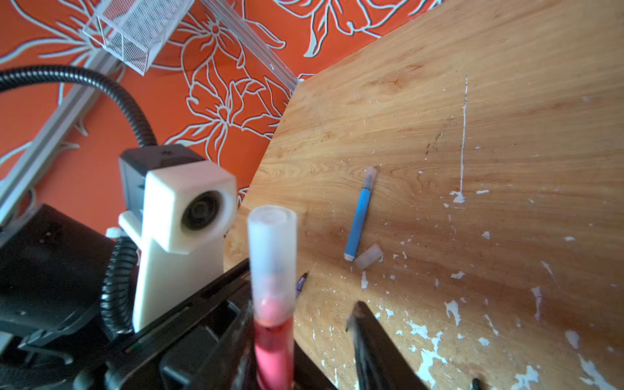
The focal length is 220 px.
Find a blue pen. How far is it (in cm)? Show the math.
Position in the image: (369, 172)
Edges: (348, 260), (371, 166)
Apparent size = sqrt((371 - 348)^2 + (260 - 166)^2) = 97 px
Actual size: about 13.6 cm
Depth = focal length * actual size / apparent size = 220 * 13.6 / 97 = 30.8 cm
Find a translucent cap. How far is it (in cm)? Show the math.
Position in the image: (278, 301)
Edges: (250, 266), (295, 264)
Apparent size = sqrt((295 - 250)^2 + (266 - 264)^2) = 45 px
Actual size: about 1.5 cm
Depth = focal length * actual size / apparent size = 220 * 1.5 / 45 = 7.3 cm
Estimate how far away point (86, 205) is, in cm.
49.9
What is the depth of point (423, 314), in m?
0.215
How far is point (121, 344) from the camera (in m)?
0.102
